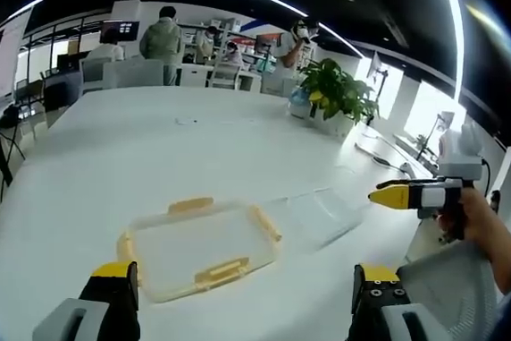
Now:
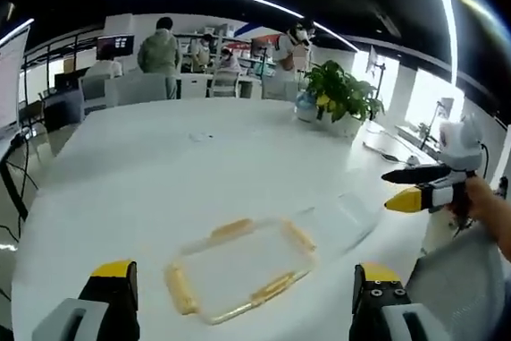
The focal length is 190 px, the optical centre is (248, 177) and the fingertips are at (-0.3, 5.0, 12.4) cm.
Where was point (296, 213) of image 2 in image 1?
[269, 201]
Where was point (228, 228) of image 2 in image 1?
[185, 204]
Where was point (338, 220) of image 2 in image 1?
[313, 213]
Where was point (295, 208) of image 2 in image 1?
[270, 197]
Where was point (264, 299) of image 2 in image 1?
[213, 284]
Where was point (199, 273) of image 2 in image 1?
[150, 247]
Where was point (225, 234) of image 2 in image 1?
[182, 210]
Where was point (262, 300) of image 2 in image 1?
[209, 284]
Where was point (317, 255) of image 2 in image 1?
[281, 245]
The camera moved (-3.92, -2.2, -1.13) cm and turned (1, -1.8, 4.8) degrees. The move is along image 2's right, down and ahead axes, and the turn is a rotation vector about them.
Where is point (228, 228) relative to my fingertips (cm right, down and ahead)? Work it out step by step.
Same point in image 1: (185, 204)
Lens distortion: small
Without the rotation = (185, 204) rotated by (-1, 1.8, -4.8) degrees = (194, 212)
Disparity in x = 194 - 228 = -34 px
Pixels from centre = 194 - 248 = -54 px
Depth = (focal length * move right - pixels from centre * move ahead) / disparity = (190 * (-3.92) - (-54) * (-1.13)) / (-34) = (-744.8 - 61.02) / (-34) = -805.82 / (-34) = 23.7 cm
Right of the camera ~ -2.6 cm
Down from the camera ~ 6.6 cm
From the fingertips = (right, down, depth) - fingertips = (-2.6, 6.6, 23.7) - (-0.3, 5.0, 12.4) = (-2.3, 1.6, 11.3) cm
Between the fingers? no
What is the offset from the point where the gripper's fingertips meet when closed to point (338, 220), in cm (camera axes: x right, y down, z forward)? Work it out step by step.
Same point in image 1: (313, 213)
Lens distortion: too large to triangulate
Estimated depth ~ 32.3 cm
Right of the camera ~ 16.9 cm
Down from the camera ~ 8.1 cm
From the fingertips = (right, down, depth) - fingertips = (16.9, 8.1, 32.3) - (-0.3, 5.0, 12.4) = (17.2, 3.1, 19.9) cm
Between the fingers? no
